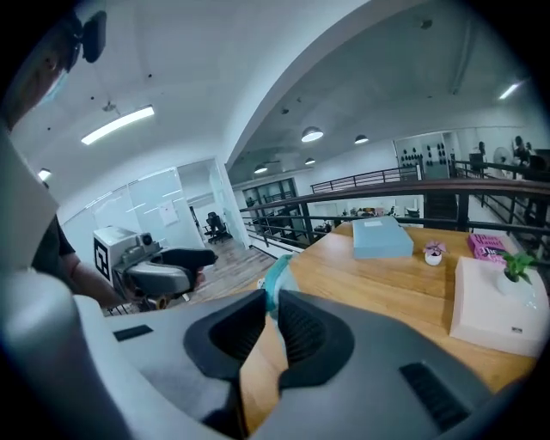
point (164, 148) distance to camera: 200.9 centimetres
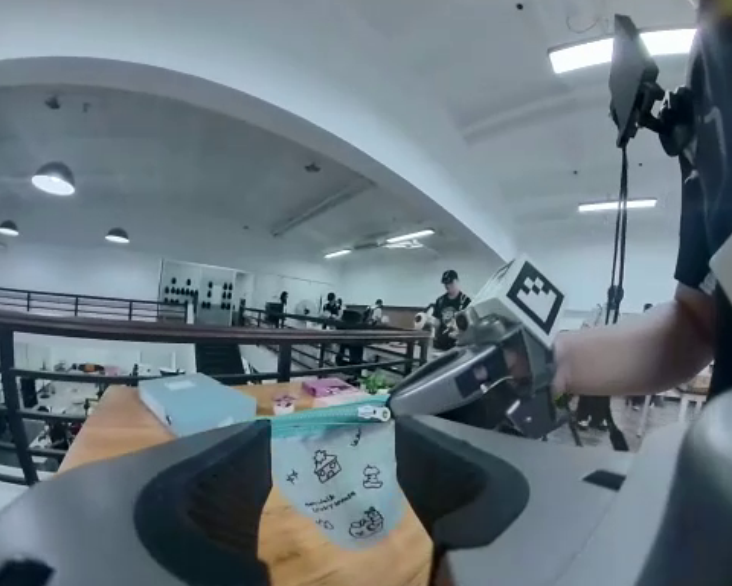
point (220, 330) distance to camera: 85.8 centimetres
